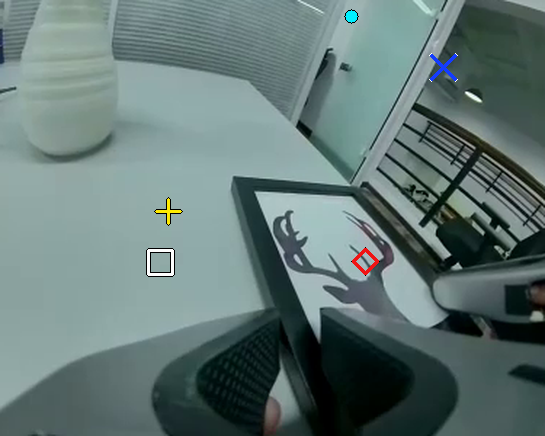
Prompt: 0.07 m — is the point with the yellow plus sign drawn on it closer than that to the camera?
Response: no

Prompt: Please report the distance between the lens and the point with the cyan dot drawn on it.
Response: 1.769 m

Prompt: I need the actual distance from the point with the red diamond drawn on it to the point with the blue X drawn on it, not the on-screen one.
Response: 5.017 m

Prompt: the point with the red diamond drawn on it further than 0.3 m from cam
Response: no

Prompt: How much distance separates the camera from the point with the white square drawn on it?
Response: 0.138 m

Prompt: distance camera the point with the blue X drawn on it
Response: 2.830 m

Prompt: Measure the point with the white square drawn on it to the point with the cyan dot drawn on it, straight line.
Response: 2.950 m

